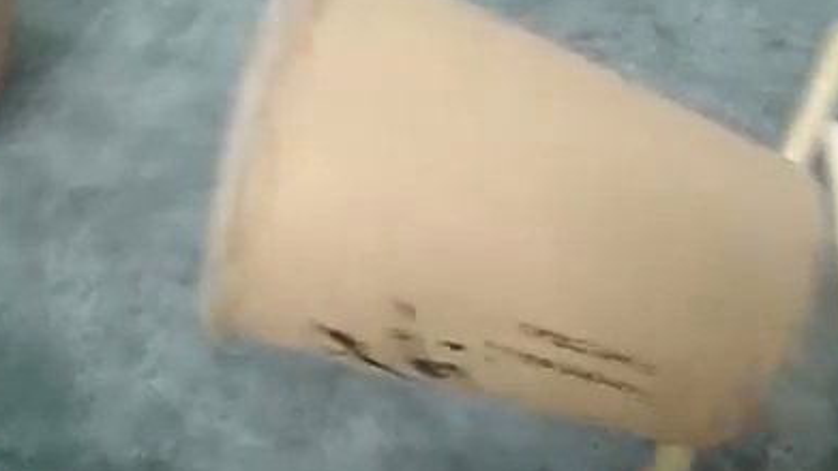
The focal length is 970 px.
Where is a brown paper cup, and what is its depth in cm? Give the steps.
Position in the image: (461, 208)
Edges: (476, 390), (561, 49)
Size in the image = sqrt((561 - 476)^2 + (390 - 49)^2) = 351 px
True size ≈ 5.5 cm
Distance from the camera = focal length * true size / size in the image = 970 * 5.5 / 351 = 15.2 cm
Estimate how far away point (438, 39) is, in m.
0.140
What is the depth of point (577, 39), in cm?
22.1
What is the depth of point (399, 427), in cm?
19.3
